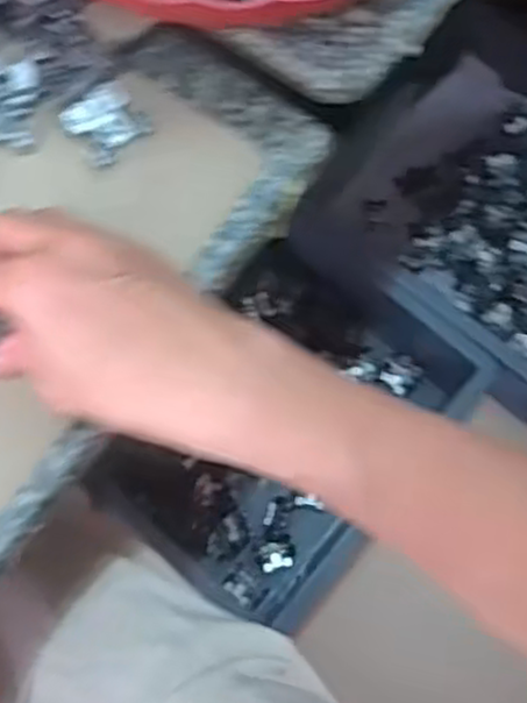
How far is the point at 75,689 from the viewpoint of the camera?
1.654 ft

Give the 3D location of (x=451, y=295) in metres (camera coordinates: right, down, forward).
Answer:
(0.244, -0.076, 1.152)

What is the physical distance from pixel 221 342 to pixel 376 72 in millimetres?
183

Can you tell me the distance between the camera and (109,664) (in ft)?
1.650

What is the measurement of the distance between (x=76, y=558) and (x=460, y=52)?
935 mm

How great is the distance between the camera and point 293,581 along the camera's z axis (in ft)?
3.362

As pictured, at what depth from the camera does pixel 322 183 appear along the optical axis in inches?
45.25

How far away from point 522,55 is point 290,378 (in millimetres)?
1049

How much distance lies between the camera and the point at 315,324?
113.0 centimetres

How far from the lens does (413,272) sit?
3.750 feet

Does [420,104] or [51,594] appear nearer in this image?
[51,594]

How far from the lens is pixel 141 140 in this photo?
401 mm

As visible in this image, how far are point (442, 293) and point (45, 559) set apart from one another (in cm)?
73.1

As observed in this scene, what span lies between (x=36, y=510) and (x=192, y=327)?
0.119 meters

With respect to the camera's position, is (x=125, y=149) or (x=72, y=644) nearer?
(x=125, y=149)

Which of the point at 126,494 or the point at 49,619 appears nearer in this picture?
the point at 49,619

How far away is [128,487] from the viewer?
0.982 meters

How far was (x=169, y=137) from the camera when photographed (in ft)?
1.325

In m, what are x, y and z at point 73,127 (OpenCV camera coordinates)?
(-0.089, -0.105, 0.392)

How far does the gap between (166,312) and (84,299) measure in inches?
1.16

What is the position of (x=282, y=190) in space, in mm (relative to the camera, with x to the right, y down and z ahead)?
(8, -77, 409)

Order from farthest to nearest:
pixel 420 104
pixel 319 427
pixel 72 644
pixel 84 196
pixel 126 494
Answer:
pixel 420 104
pixel 126 494
pixel 72 644
pixel 84 196
pixel 319 427

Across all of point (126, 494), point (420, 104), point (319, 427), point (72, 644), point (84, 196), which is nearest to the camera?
point (319, 427)
